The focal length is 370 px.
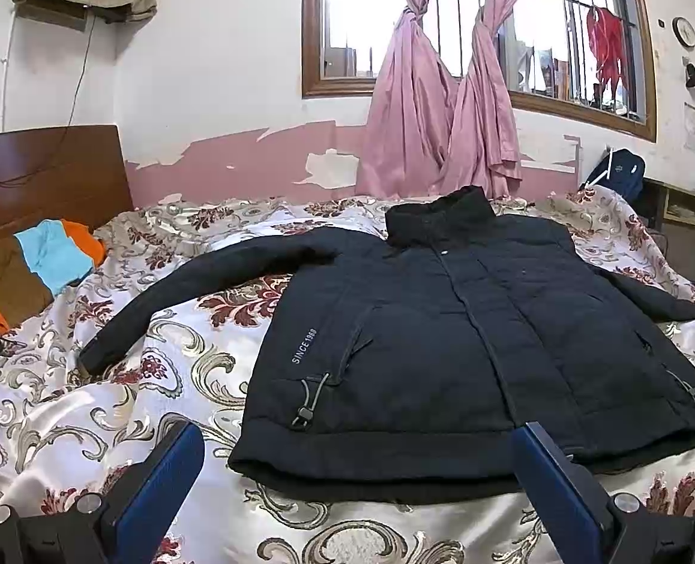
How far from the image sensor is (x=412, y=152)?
1392 mm

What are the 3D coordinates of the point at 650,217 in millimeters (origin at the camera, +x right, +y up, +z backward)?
(1232, 304, -1128)

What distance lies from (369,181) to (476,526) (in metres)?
1.394

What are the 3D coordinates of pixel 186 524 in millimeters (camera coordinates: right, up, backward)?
(-115, -166, -202)

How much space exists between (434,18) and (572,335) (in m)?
1.532

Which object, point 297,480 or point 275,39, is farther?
point 275,39

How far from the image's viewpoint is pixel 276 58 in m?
1.330

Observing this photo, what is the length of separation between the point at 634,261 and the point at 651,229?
386 mm

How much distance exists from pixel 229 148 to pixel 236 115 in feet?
0.485

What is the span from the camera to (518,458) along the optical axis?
0.097 metres

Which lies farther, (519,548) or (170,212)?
(170,212)

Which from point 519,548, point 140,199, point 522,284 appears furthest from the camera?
point 140,199

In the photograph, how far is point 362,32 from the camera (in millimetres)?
1333

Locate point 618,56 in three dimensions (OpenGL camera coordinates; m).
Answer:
(1.307, 1.170, -1.203)

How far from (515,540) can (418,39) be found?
1600mm

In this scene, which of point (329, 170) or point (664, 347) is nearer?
point (664, 347)

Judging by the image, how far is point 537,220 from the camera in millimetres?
736

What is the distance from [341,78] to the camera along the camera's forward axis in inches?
53.68

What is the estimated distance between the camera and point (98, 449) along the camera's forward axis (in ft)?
0.753

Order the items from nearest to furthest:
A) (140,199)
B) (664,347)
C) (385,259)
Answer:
(664,347)
(385,259)
(140,199)

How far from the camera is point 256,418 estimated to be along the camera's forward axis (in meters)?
0.296

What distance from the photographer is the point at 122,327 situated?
47.7 centimetres

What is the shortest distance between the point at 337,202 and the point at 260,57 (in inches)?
30.12
